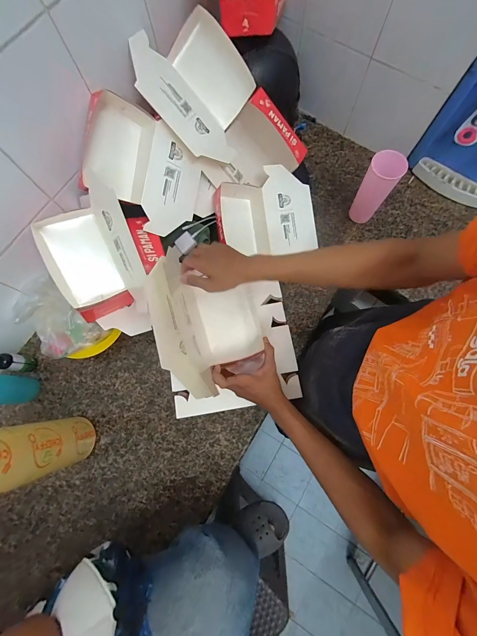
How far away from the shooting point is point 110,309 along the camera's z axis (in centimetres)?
61.4

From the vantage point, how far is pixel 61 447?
1.618ft

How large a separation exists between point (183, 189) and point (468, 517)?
27.44 inches

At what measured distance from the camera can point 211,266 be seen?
47.7 centimetres

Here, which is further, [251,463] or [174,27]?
[251,463]

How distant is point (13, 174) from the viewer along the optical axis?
49.0 centimetres

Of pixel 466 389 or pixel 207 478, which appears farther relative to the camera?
pixel 207 478

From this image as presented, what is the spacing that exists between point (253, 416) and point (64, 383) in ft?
1.53

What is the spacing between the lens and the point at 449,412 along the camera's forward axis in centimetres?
24.0

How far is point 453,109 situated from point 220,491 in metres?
1.03

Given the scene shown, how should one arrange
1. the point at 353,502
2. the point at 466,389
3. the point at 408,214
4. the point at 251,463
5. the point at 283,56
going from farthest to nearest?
the point at 251,463, the point at 408,214, the point at 283,56, the point at 353,502, the point at 466,389

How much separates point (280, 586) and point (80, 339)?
92.6 cm

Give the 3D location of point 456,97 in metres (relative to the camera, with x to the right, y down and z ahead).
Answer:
(0.502, -0.507, 0.608)

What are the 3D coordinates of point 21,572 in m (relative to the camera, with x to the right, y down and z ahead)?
(-0.456, 0.535, 0.555)

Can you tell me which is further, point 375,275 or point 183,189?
point 183,189

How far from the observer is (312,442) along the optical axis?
45.7 cm

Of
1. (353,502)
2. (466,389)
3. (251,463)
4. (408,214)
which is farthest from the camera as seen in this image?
(251,463)

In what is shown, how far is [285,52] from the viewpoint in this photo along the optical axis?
25.27 inches

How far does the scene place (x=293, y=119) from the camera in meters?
0.78

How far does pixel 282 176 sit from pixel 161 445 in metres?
0.71

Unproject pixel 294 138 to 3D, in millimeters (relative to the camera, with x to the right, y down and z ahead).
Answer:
(134, -431, 634)

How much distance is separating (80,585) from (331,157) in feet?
3.51

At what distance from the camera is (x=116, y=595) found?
0.35 m
